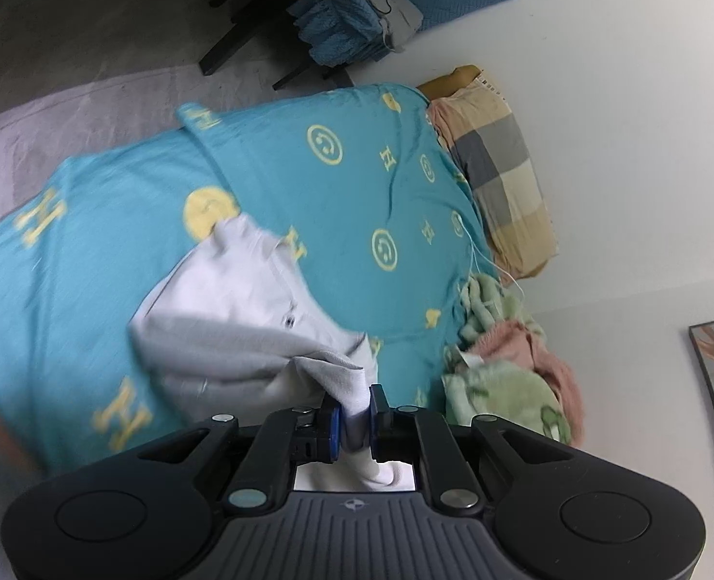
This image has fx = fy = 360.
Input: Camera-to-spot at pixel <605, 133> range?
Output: Relative to the camera, the spot at pixel <605, 133> sits at a depth of 39.9 inches.
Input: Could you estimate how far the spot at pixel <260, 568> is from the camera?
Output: Along the camera's viewing axis, the spot at pixel <260, 568> is 1.6 inches out.
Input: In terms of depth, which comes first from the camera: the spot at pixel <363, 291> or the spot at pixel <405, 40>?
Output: Between the spot at pixel <363, 291> and the spot at pixel <405, 40>, the one more in the foreground is the spot at pixel <363, 291>.
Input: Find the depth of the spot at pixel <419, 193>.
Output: The spot at pixel <419, 193> lies at roughly 30.8 inches from the camera.
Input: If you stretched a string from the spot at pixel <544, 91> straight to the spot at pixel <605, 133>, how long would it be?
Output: The Euclidean distance from the spot at pixel <544, 91> to the spot at pixel <605, 133> measures 10.9 inches.
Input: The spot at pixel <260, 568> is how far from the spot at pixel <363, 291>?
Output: A straight line from the spot at pixel <363, 291> to the spot at pixel <260, 568> would be 19.7 inches long.
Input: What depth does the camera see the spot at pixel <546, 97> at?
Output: Seen from the camera, the spot at pixel <546, 97> lies at a depth of 41.4 inches.
